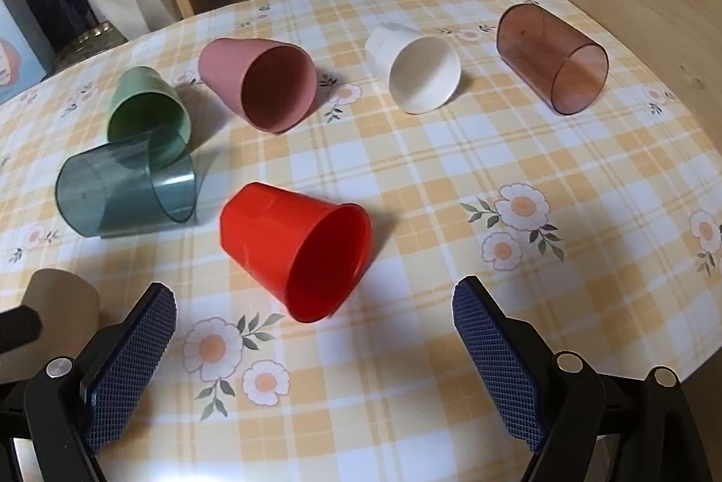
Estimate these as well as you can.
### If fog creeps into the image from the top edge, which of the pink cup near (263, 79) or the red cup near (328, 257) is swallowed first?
the pink cup

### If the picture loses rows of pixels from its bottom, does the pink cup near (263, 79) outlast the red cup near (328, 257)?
yes

